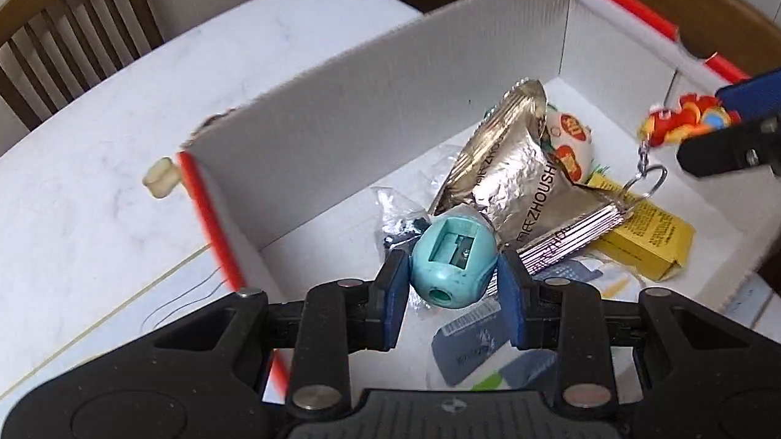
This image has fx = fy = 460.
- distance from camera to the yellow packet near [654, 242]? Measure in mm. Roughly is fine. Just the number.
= 249
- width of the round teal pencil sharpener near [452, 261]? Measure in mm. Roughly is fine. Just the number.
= 27
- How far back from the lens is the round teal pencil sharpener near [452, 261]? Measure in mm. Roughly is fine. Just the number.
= 145
